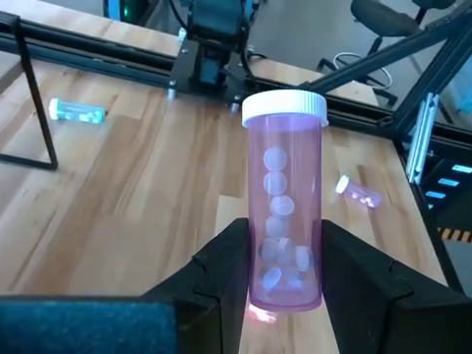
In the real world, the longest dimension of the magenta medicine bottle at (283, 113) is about 65mm.
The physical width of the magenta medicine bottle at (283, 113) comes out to 22mm.
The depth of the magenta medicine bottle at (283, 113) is 95mm.
